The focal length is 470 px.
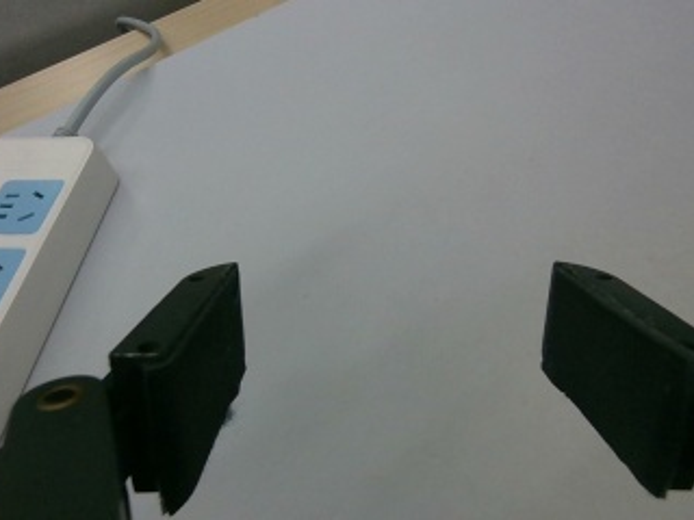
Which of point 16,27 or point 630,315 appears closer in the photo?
point 630,315

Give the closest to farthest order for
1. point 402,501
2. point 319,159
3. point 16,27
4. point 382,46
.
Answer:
point 402,501, point 319,159, point 382,46, point 16,27

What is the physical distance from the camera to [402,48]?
0.322 meters

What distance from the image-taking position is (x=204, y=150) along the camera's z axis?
28.3 centimetres

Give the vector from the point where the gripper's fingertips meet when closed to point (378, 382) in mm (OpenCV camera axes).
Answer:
(1, 43, 82)

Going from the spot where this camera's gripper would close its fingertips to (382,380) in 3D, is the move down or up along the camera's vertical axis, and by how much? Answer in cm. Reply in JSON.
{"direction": "down", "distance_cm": 4.2}

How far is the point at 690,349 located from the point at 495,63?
0.279 meters

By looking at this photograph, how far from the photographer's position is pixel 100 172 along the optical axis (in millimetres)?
258

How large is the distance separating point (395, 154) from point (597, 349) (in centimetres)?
19.9

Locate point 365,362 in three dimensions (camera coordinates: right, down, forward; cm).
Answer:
(0.8, 4.4, 20.1)

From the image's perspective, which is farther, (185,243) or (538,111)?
(538,111)

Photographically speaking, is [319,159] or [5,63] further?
[5,63]

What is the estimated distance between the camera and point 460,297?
0.212 meters

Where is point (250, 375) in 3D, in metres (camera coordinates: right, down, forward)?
(-0.041, 0.050, 0.203)

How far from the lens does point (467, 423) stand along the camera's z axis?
18.2cm

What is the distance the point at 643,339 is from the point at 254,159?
0.237m

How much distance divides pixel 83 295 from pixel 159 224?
5.2 centimetres

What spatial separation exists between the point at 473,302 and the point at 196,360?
0.517ft

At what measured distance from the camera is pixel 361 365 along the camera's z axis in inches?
7.87

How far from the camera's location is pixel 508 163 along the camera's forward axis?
0.254m

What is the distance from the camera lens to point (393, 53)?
32.0 cm

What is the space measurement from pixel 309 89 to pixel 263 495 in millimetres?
237

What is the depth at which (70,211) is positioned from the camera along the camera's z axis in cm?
23.5

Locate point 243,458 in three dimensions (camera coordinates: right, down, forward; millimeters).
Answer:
(-40, 78, 184)

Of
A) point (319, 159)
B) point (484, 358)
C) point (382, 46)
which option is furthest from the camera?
point (382, 46)

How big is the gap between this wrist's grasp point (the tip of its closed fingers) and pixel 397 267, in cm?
11.2

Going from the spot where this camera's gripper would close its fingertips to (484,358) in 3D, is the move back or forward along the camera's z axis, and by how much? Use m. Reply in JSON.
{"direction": "forward", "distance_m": 0.082}
